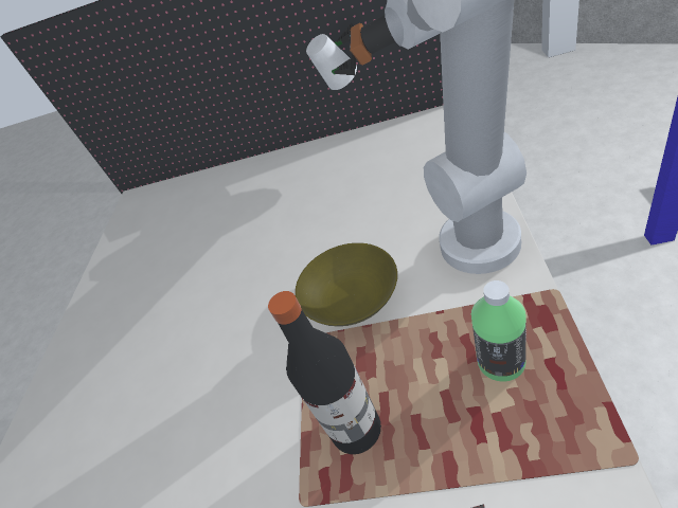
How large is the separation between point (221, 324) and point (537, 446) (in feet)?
1.893

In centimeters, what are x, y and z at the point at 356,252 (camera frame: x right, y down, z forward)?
(3.3, -0.3, 88.7)

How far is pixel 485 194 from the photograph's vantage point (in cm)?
70.4

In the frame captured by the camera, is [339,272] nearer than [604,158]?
Yes

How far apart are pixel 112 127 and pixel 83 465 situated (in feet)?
2.772

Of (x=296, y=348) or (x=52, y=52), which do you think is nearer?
(x=296, y=348)

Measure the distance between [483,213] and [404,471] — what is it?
1.321 ft

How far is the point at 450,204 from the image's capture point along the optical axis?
735 millimetres

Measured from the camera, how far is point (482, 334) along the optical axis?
60.7 cm

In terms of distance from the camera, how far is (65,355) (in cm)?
96.6

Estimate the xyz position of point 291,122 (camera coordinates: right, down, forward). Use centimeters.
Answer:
(-12.5, -34.9, 124.4)

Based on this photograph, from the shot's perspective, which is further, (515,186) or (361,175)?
(361,175)

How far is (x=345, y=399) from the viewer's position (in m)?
0.561

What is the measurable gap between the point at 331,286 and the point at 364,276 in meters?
0.066

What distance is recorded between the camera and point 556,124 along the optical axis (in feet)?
8.289

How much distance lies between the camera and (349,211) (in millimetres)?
1032

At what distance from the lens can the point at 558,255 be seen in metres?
1.934
